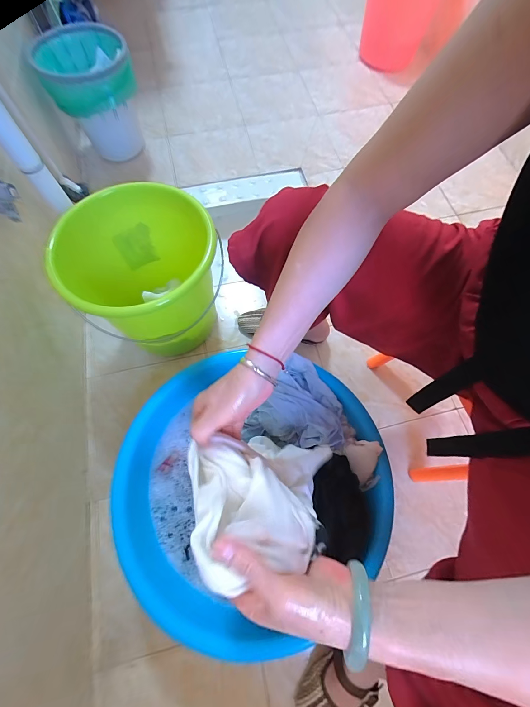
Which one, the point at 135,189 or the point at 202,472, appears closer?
the point at 202,472

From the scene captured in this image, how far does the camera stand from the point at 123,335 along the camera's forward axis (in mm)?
636

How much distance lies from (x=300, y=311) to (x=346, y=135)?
1176mm

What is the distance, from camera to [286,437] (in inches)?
22.69

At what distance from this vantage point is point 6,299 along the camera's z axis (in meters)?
0.554

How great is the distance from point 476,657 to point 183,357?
72.2 centimetres

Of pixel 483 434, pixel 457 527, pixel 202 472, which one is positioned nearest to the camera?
pixel 202 472

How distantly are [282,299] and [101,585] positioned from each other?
2.331ft

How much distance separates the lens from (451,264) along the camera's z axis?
36.9cm

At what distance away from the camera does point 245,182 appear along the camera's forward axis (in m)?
1.039

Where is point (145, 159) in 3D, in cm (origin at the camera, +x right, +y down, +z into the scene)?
(-41.3, -67.4, 101.4)

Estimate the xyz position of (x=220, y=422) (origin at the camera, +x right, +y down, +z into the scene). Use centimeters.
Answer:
(-4.7, 7.3, 31.1)

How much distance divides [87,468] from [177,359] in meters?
0.324

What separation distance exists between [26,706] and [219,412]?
549 millimetres

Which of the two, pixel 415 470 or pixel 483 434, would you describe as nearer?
pixel 483 434

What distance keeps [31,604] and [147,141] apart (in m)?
1.295

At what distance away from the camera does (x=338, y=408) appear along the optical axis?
579mm

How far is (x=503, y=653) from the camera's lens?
198mm

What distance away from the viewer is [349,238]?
29.6 centimetres

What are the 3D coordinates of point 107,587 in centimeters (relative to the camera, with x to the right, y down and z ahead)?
(-32.7, 48.6, 60.6)

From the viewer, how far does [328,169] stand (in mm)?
1078

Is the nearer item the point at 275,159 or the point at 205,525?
the point at 205,525

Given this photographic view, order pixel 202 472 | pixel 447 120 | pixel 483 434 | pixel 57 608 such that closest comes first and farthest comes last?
1. pixel 447 120
2. pixel 202 472
3. pixel 483 434
4. pixel 57 608
